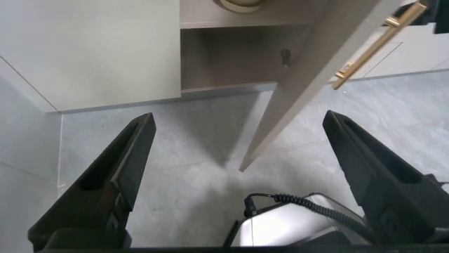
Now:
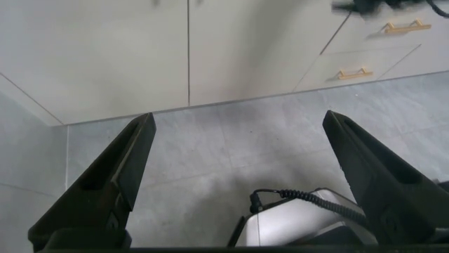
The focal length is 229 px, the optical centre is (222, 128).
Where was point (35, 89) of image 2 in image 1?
[31, 72]
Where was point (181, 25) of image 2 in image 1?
[173, 13]
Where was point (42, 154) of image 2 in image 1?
[36, 138]
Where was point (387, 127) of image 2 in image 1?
[373, 123]
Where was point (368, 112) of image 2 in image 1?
[356, 109]
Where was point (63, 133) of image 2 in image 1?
[57, 119]
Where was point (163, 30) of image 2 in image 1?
[156, 17]
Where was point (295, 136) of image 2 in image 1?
[285, 129]
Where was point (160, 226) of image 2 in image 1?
[151, 212]
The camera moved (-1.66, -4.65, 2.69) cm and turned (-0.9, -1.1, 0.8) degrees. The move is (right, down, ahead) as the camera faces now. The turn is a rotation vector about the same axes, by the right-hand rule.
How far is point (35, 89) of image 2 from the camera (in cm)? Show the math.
In image 1: (31, 72)
Lens distortion: small
Corrected for the turn = (31, 72) rotated by (0.9, 1.1, -0.8) degrees = (37, 72)
Parallax in y = 72 − 89 = -17 px
Pixels from centre = 72 − 128 = -56 px
Depth = (focal length × move down − pixels from centre × move ahead) ÷ parallax = (229 × (-4.65) − (-56) × 2.69) ÷ (-17) = (-1064.85 − (-150.64)) ÷ (-17) = -914.21 ÷ (-17) = 53.8 cm
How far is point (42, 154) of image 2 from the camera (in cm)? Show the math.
In image 1: (36, 138)
Lens distortion: small
Corrected for the turn = (36, 138) rotated by (0.9, 1.1, -0.8) degrees = (43, 137)
Parallax in y = 137 − 154 = -17 px
Pixels from centre = 137 − 128 = 9 px
Depth = (focal length × move down − pixels from centre × move ahead) ÷ parallax = (229 × (-4.65) − 9 × 2.69) ÷ (-17) = (-1064.85 − 24.21) ÷ (-17) = -1089.06 ÷ (-17) = 64.1 cm
